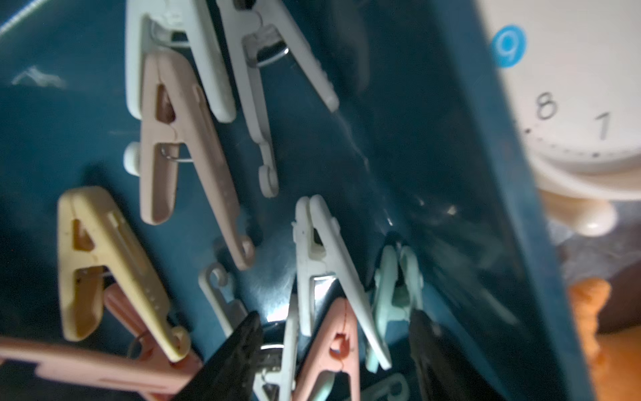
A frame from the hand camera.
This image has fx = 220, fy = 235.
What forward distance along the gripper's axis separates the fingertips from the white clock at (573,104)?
Roughly 0.9cm.
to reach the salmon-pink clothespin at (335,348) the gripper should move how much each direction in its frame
Right: 0.1cm, then down: 1.4cm, then back: 0.1cm.
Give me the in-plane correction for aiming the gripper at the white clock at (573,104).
Right: 7.1cm, then up: 8.1cm.
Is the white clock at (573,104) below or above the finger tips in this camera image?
Above.
